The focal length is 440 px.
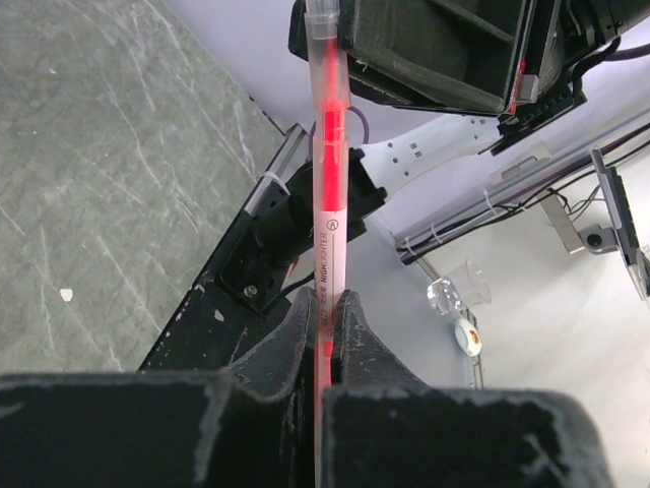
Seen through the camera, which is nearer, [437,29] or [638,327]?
[437,29]

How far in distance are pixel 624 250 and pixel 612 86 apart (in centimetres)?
24.9

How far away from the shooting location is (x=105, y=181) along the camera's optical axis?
0.394 m

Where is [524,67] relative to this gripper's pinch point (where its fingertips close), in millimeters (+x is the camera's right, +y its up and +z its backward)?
(73, 85, -13)

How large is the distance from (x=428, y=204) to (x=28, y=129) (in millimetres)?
590

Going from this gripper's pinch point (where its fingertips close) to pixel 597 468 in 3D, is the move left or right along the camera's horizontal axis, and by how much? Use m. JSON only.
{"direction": "right", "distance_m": 0.016}

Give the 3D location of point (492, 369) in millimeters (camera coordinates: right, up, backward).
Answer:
(505, -379, -1290)

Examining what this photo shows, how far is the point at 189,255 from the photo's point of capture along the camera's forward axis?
426 mm

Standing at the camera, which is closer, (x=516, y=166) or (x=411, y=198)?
(x=516, y=166)

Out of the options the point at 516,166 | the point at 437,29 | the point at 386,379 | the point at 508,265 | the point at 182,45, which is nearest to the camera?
the point at 386,379

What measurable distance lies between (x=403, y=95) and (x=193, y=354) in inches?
11.71

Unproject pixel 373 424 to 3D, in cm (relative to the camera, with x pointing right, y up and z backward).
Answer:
(0.4, -1.3, -3.2)

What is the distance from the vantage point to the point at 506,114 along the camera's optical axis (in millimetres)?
162

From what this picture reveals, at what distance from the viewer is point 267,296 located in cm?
47.1

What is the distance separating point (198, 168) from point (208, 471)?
49.2 cm

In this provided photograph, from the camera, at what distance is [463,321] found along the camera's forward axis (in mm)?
832

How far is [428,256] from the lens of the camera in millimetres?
889

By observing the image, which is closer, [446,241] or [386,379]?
[386,379]

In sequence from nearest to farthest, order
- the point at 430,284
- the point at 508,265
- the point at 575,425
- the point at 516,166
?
the point at 575,425, the point at 516,166, the point at 430,284, the point at 508,265

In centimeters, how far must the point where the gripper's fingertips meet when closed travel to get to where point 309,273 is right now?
41.0

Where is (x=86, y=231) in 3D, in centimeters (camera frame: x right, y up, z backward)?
(-18.8, 1.0, -35.7)

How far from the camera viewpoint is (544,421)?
0.103 feet

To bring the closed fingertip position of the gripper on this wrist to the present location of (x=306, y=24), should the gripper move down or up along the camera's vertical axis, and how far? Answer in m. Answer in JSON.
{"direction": "up", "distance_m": 0.071}

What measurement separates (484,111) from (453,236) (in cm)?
62.6

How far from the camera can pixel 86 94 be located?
0.424 metres

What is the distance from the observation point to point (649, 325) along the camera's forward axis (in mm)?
1123

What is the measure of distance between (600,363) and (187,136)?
1.307 meters
